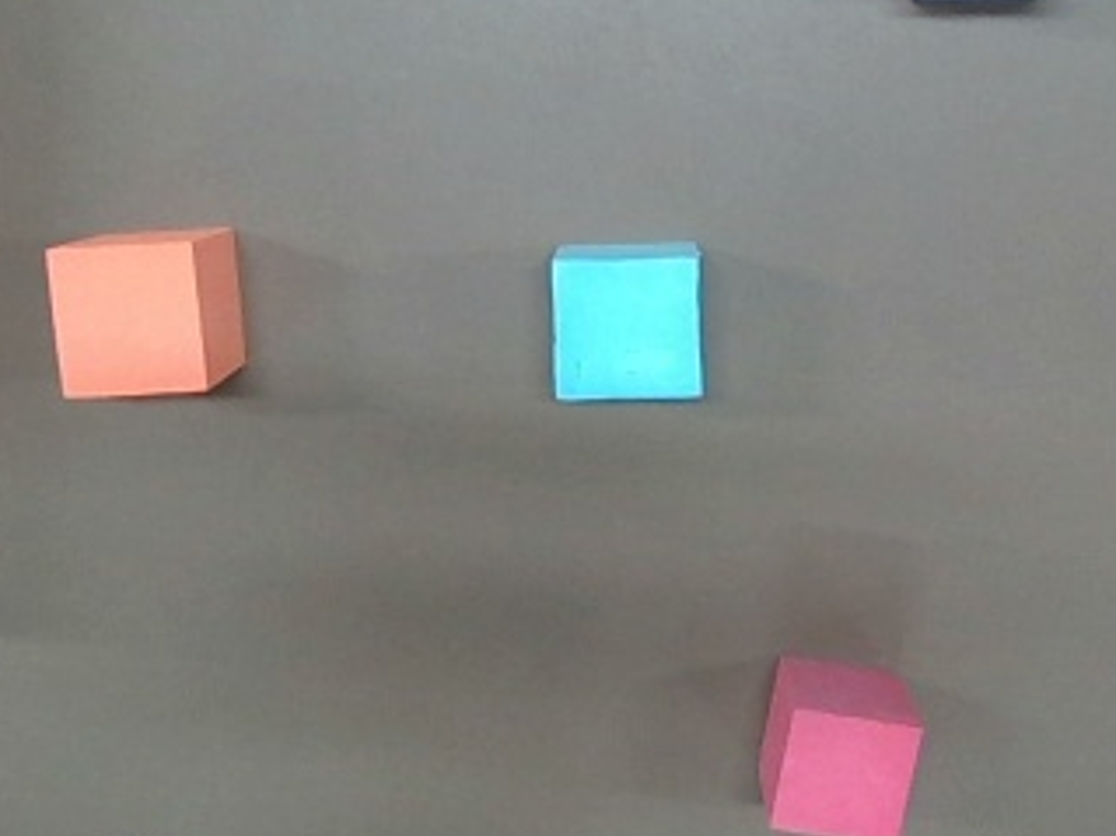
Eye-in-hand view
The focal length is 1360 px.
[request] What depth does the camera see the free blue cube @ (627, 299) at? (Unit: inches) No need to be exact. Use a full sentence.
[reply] In camera coordinates, the free blue cube @ (627, 299) has a depth of 22 in.
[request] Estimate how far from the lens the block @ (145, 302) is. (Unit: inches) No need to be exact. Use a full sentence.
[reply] Relative to the camera, the block @ (145, 302) sits at a depth of 22 in.
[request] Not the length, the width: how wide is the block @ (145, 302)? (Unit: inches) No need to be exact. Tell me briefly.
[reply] The estimated width of the block @ (145, 302) is 3 in.
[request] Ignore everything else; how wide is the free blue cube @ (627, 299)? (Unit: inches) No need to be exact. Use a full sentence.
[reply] From the image, the width of the free blue cube @ (627, 299) is estimated at 2 in.
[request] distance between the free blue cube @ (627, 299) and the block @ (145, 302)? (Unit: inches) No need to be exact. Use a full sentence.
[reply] In the real scene, the free blue cube @ (627, 299) and the block @ (145, 302) are separated by 8 in, point to point.
